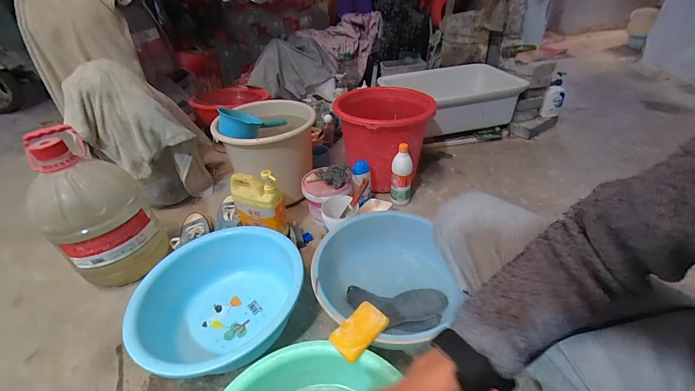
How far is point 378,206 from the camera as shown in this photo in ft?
3.223

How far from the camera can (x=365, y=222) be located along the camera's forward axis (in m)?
0.799

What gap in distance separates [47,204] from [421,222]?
885 millimetres

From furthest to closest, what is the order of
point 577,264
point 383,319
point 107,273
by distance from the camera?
point 107,273 → point 383,319 → point 577,264

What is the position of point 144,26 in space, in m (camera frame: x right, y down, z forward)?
(-0.837, -0.695, 1.243)

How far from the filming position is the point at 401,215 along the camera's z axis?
81.1 cm

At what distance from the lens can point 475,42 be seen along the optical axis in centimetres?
153.7

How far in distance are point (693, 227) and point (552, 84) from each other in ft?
4.771

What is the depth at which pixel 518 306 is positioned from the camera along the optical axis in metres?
0.284

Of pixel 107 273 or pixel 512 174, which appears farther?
pixel 512 174

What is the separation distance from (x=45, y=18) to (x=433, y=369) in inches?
57.90

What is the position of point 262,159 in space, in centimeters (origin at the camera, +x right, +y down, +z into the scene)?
(-26.2, -11.0, 93.3)

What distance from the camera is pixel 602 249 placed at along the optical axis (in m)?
0.268

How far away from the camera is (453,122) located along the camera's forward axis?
132.3cm

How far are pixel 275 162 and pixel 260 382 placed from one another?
0.607 metres

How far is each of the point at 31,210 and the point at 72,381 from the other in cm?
39.1

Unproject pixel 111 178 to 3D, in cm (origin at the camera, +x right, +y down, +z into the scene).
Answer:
(-59.2, -4.4, 75.8)

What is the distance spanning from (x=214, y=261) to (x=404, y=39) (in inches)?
58.72

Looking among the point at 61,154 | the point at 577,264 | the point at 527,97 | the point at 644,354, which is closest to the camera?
the point at 577,264

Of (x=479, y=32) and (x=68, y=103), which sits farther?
(x=479, y=32)

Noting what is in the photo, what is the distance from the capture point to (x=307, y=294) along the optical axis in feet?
2.543

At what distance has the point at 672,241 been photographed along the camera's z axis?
0.219m

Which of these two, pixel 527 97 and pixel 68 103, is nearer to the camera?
pixel 68 103
